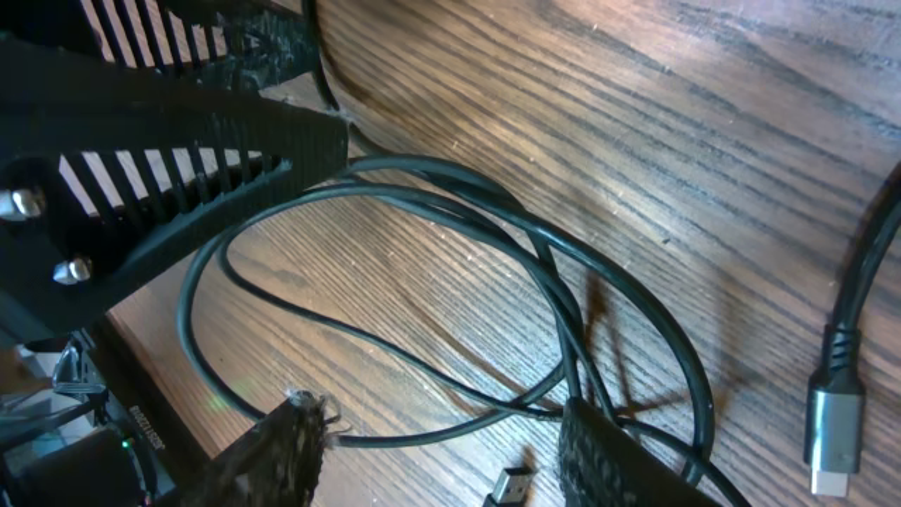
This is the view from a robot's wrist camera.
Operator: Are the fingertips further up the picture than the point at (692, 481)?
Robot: yes
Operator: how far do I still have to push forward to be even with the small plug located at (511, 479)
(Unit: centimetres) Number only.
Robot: 4.9
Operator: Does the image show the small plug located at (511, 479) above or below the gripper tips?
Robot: below
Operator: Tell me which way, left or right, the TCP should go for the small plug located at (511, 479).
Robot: right
